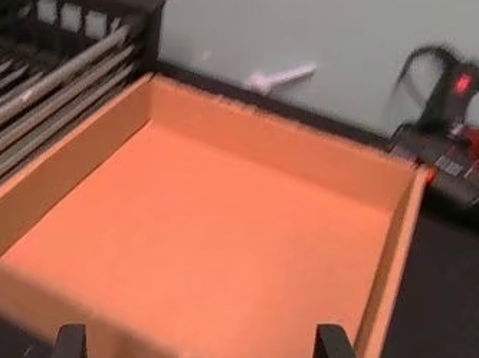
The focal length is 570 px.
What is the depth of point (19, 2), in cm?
45.2
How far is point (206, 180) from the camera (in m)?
0.385
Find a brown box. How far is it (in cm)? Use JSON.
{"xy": [202, 227], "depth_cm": 34.7}
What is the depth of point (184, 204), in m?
0.362
